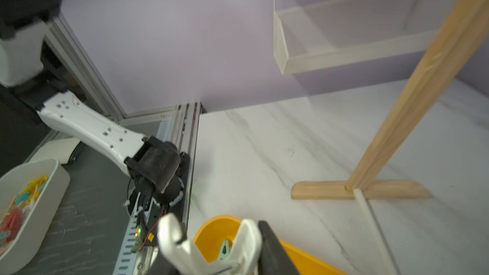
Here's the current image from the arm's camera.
- To grab the white rod at (389, 263), do I steer left or right?
A) right
B) left
- A)
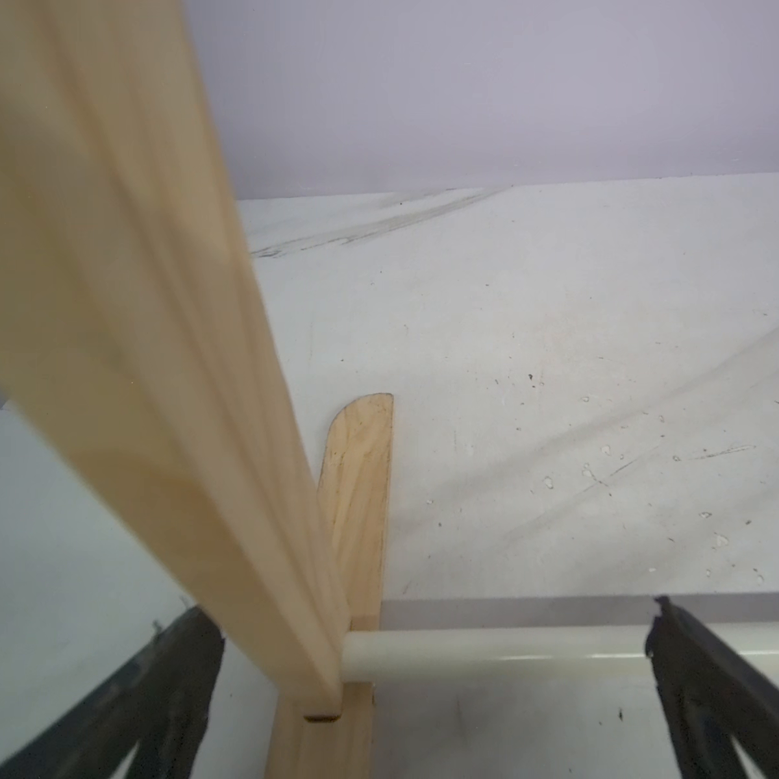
- To grab the wooden post at (29, 176), do I steer left or right?
A) left
B) right
- A)
